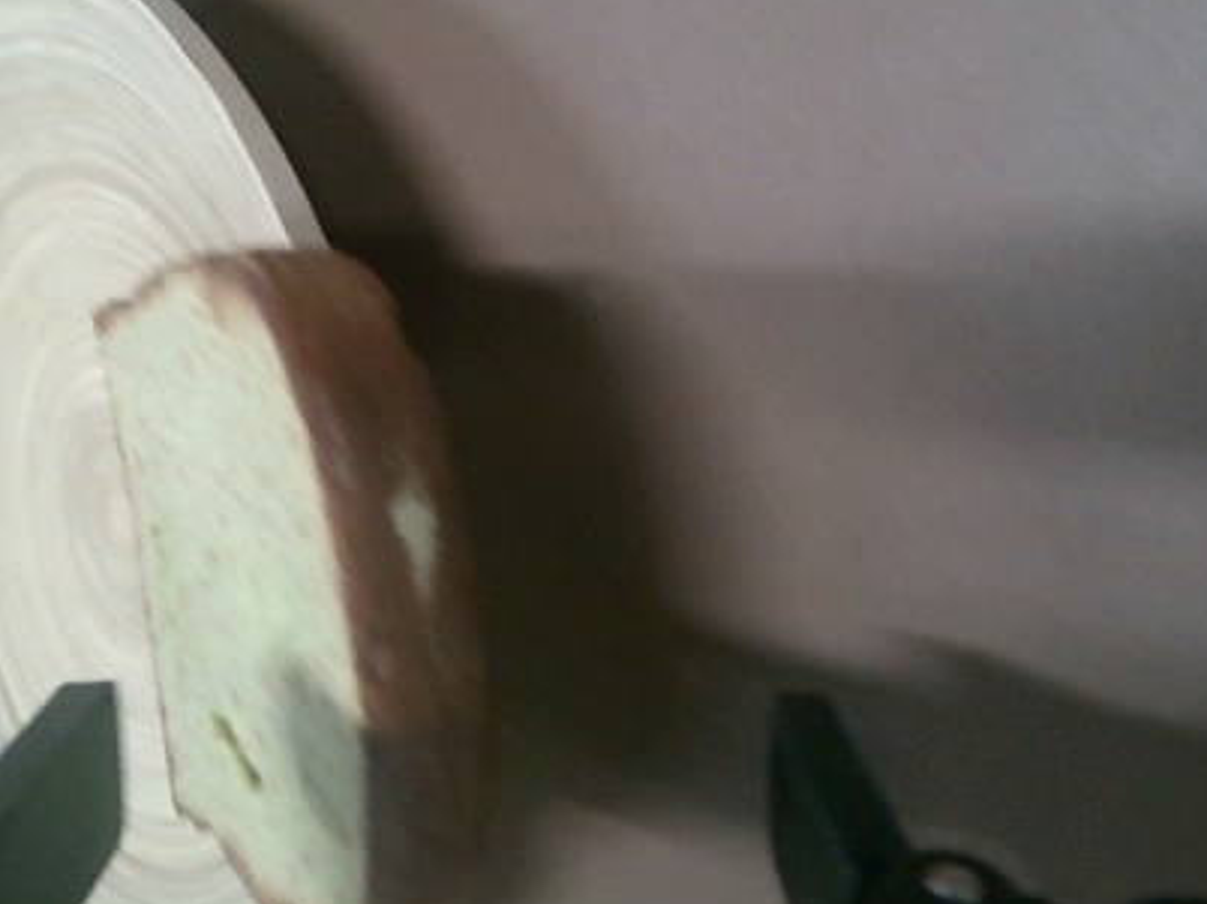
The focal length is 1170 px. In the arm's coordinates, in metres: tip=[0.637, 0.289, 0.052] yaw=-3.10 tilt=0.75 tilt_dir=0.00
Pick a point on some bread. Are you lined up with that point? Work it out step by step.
Bread: at (301, 584)
Where the gripper would land if it went straight down: (456, 725)
Error right in the picture ≈ -0.015 m
Error up in the picture ≈ 0.022 m
Picture right, in the arm's axes = (cos(yaw), sin(yaw)) = (cos(-3.10), sin(-3.10)) = (-0.999, -0.042)
Picture up, in the arm's axes = (-sin(yaw), cos(yaw)) = (0.042, -0.999)
Move = error right × picture right + error up × picture up = -0.015 × (-0.999, -0.042) + 0.022 × (0.042, -0.999) = (0.016, -0.021) m
Goal = tip + move = (0.637, 0.289) + (0.016, -0.021) = (0.653, 0.268) m
Distance to move = √(0.016² + (-0.021)²) = 0.026 m
Lined up (within 0.02 m)? 0.026 ≥ 0.02, so no
